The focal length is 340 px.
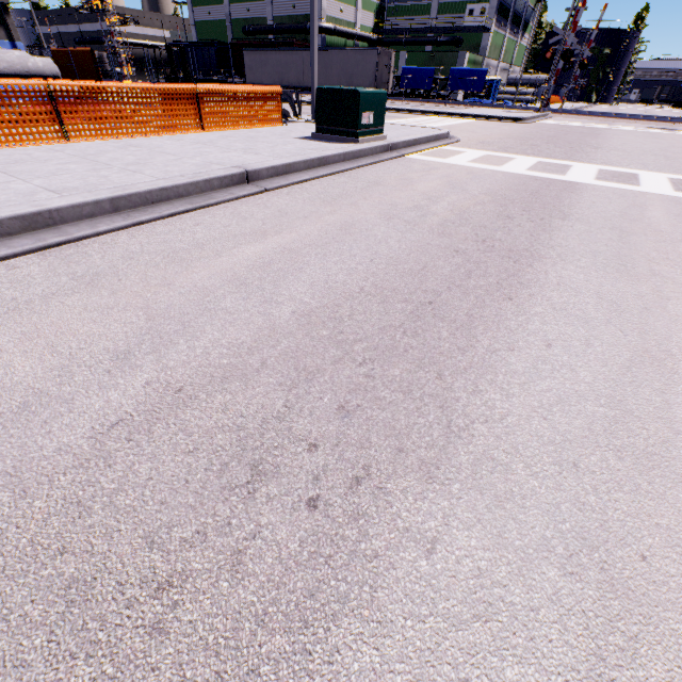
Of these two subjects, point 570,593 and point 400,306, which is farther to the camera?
point 400,306

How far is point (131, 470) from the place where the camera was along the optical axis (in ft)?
5.12

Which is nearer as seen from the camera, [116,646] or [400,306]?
[116,646]

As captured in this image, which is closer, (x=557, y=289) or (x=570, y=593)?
(x=570, y=593)

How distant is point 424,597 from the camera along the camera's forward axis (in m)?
1.22

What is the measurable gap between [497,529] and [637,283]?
326 cm

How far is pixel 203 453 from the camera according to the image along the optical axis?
1.65m

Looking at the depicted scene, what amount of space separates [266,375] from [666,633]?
198 centimetres

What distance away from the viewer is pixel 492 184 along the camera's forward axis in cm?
663

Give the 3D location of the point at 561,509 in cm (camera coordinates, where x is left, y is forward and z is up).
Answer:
(-96, 149, -74)

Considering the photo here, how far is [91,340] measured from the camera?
2.30m

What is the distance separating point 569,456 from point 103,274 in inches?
147

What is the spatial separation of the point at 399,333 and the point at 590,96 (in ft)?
341

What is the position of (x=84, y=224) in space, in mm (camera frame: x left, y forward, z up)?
(2895, 3852, 1318)

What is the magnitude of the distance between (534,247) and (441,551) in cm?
380

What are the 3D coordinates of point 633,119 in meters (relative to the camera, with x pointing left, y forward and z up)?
(-21.55, 25.12, 16.29)

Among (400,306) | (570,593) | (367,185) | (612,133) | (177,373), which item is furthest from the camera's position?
(612,133)

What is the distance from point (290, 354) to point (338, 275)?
1.24m

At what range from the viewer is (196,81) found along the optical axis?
38.1 metres

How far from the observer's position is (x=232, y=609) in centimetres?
117

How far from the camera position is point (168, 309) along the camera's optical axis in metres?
2.65

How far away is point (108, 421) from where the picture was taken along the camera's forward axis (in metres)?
1.78

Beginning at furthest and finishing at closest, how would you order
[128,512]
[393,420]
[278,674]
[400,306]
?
1. [400,306]
2. [393,420]
3. [128,512]
4. [278,674]
